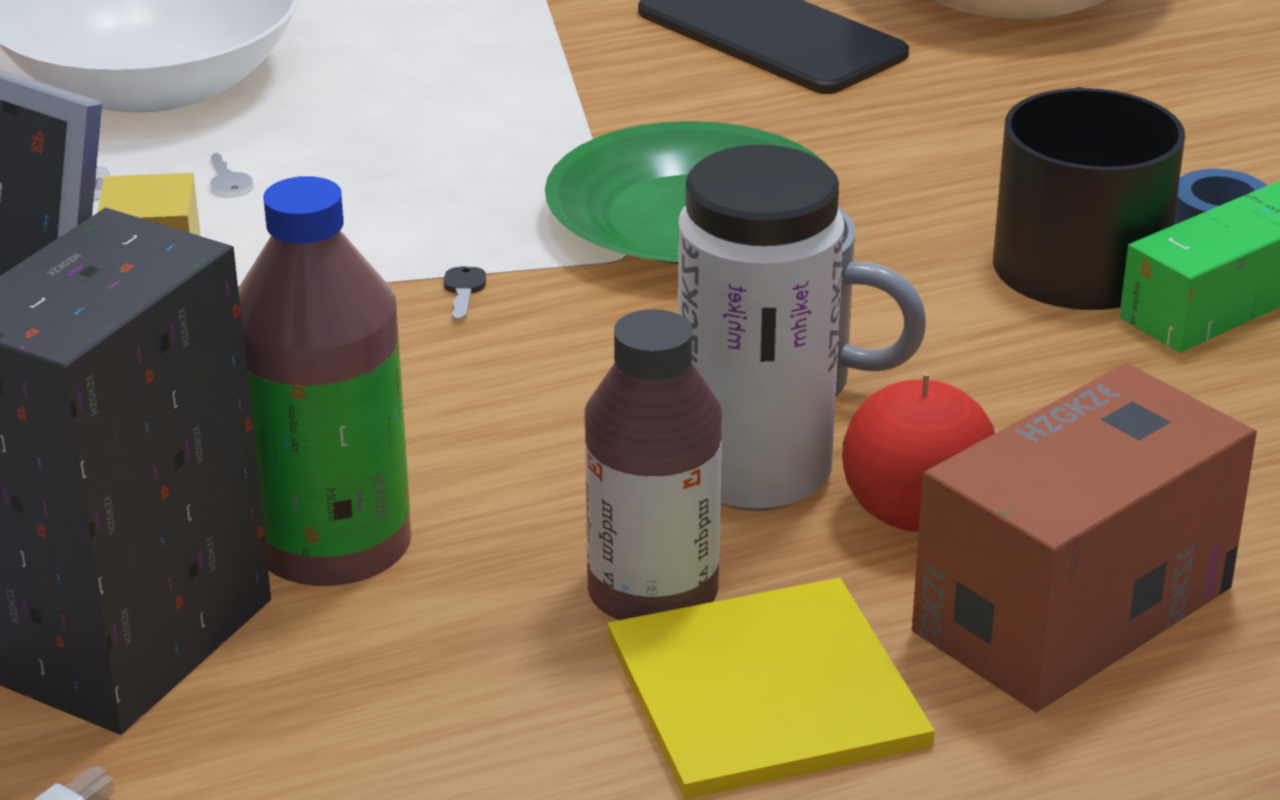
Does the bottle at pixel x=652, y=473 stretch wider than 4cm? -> Yes.
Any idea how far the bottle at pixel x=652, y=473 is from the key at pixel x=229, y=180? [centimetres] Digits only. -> 43.0
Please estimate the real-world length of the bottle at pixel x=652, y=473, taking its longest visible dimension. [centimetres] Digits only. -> 12.3
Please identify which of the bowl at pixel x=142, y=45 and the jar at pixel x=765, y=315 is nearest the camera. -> jar
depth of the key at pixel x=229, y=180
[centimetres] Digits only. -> 129.1
